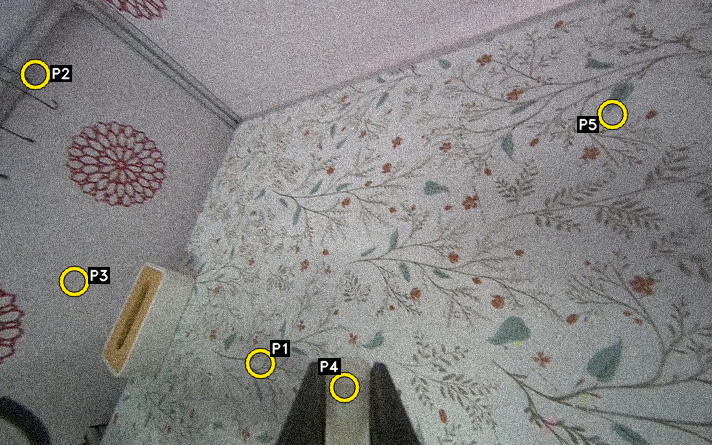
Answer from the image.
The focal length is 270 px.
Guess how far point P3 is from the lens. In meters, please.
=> 0.531
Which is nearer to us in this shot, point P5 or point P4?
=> point P4
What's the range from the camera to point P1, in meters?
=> 0.372
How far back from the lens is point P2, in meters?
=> 0.479
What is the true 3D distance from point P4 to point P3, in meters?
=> 0.714
